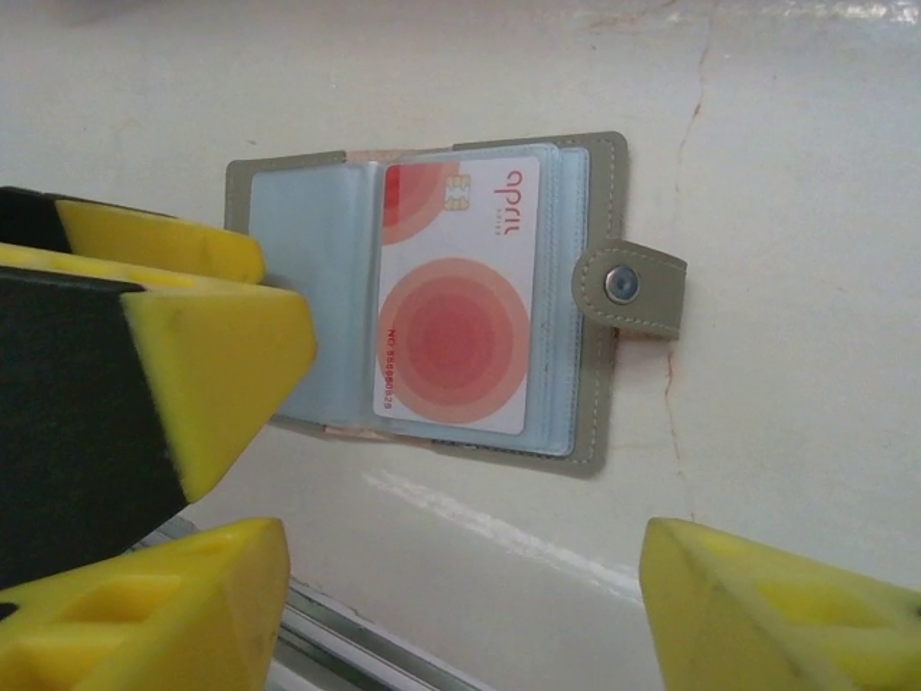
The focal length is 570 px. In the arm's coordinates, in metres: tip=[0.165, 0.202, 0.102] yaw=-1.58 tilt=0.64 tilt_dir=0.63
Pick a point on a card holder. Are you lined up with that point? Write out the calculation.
Card holder: at (597, 416)
Going straight down, the gripper lands at: (578, 465)
Gap right in the picture ≈ 0.006 m
Gap up in the picture ≈ 0.015 m
Picture right, in the arm's axes = (cos(yaw), sin(yaw)) = (cos(-1.58), sin(-1.58)) = (-0.009, -1.000)
Picture up, in the arm's axes = (-sin(yaw), cos(yaw)) = (1.000, -0.009)
Move = gap right × picture right + gap up × picture up = 0.006 × (-0.009, -1.000) + 0.015 × (1.000, -0.009) = (0.015, -0.006) m
Target = tip + move = (0.165, 0.202) + (0.015, -0.006) = (0.180, 0.196) m
Distance to move = √(0.015² + (-0.006)²) = 0.016 m
Lined up (within 0.02 m)? 0.016 < 0.02, so yes
